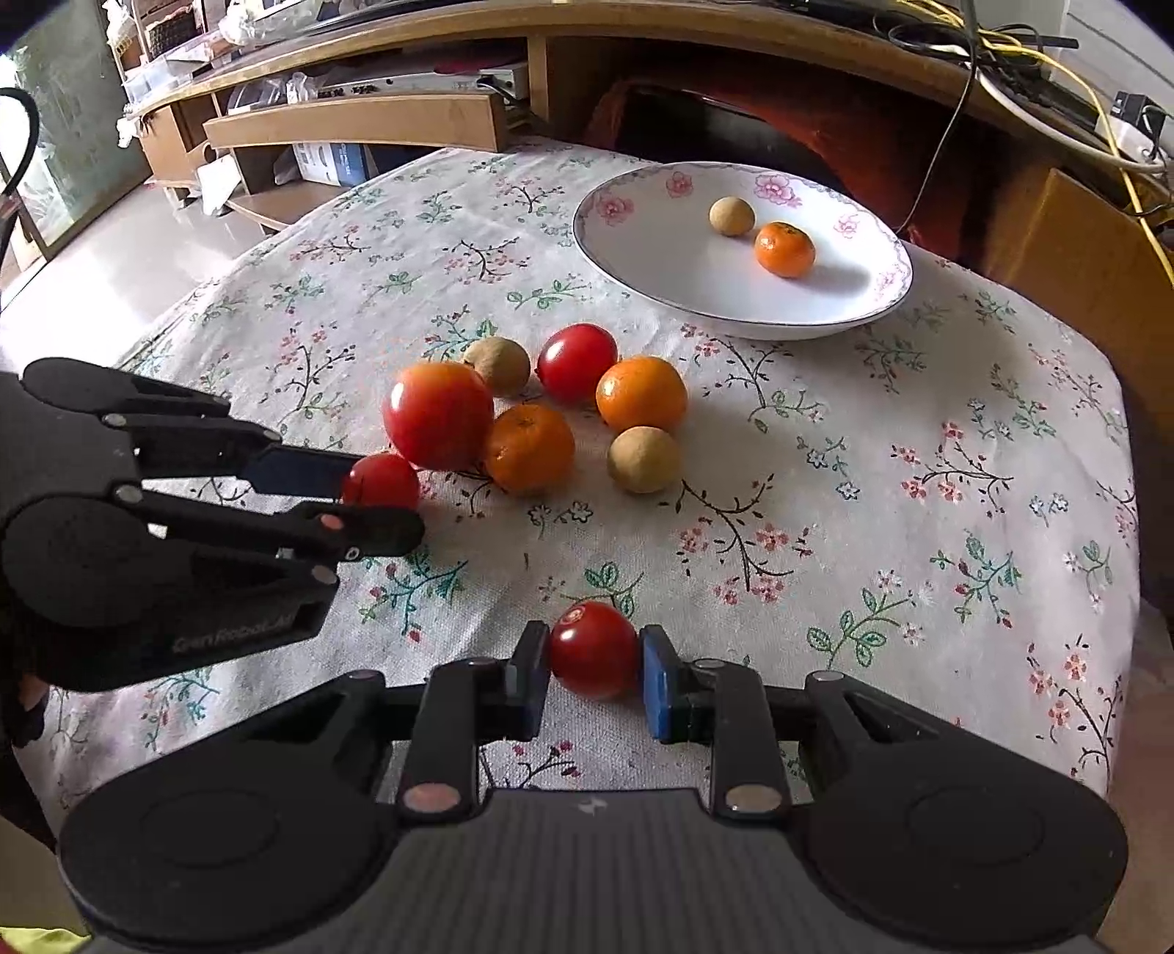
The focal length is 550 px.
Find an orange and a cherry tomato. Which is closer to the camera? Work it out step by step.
Orange: pixel (642, 392), depth ~ 19.7 cm
Cherry tomato: pixel (593, 641), depth ~ 13.1 cm
Compare the depths: 13.1 < 19.7
Closer to the camera: cherry tomato
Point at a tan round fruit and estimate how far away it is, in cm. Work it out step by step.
Position in the image: (646, 455)
Edges: (607, 460), (680, 460)
Apparent span = 680 - 607 = 73 px
Actual span ~ 2.6 cm
Depth = focal length * actual span / apparent span = 550 * 2.6 / 73 = 19.6 cm
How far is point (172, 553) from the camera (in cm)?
9.3
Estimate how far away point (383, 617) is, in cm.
18.2
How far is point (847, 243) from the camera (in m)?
0.27
